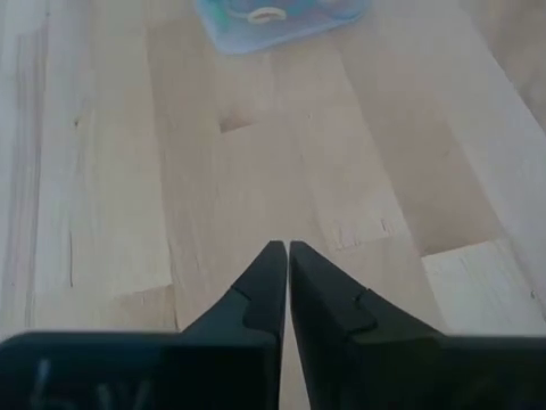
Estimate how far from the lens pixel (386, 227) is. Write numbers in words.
twenty-two centimetres
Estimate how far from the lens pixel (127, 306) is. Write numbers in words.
twenty-two centimetres
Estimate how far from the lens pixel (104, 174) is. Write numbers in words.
twenty-six centimetres
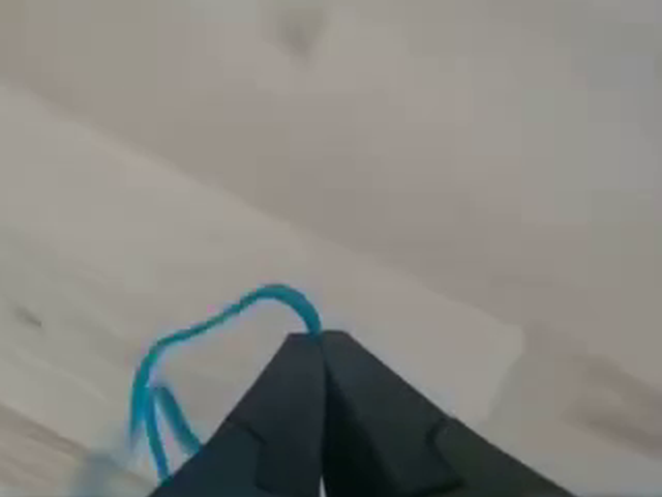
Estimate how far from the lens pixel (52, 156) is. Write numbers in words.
twenty centimetres
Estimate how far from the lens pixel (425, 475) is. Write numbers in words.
six centimetres
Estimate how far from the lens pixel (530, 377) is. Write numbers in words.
twenty-one centimetres
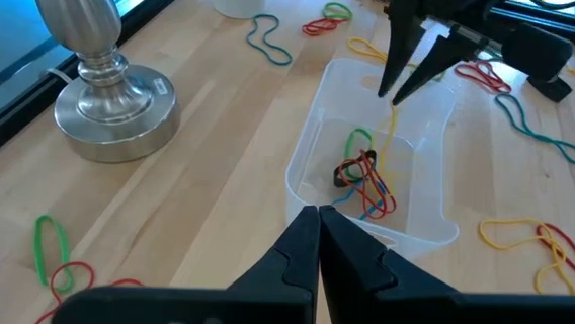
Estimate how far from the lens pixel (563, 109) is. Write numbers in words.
forty-nine centimetres
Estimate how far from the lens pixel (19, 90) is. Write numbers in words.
thirty-eight centimetres
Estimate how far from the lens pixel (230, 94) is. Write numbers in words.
forty-three centimetres
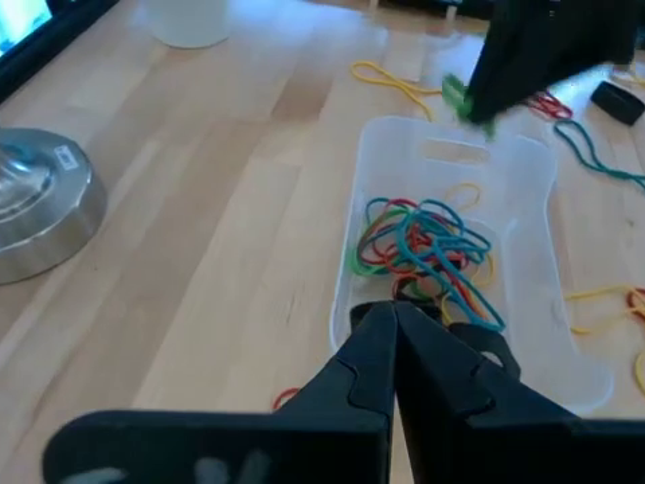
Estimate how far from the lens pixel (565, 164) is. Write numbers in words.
forty-two centimetres
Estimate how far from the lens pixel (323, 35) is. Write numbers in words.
fifty-four centimetres
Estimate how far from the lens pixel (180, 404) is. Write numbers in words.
twenty-six centimetres
